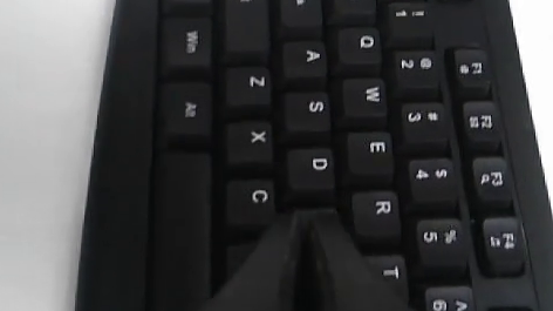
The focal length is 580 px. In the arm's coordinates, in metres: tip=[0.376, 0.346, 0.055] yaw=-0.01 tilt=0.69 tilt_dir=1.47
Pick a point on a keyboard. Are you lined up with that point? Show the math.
Keyboard: at (282, 80)
Spot straight below the gripper: (280, 298)
Gap right in the picture ≈ -0.002 m
Gap up in the picture ≈ 0.068 m
Picture right, in the arm's axes = (cos(yaw), sin(yaw)) = (cos(-0.01), sin(-0.01)) = (1.000, -0.010)
Picture up, in the arm's axes = (-sin(yaw), cos(yaw)) = (0.010, 1.000)
Move = gap right × picture right + gap up × picture up = -0.002 × (1.000, -0.010) + 0.068 × (0.010, 1.000) = (-0.001, 0.068) m
New position = tip + move = (0.376, 0.346) + (-0.001, 0.068) = (0.375, 0.414) m
Length of the move = √((-0.001)² + 0.068²) = 0.068 m
Lined up (within 0.02 m)? 0.068 ≥ 0.02, so no
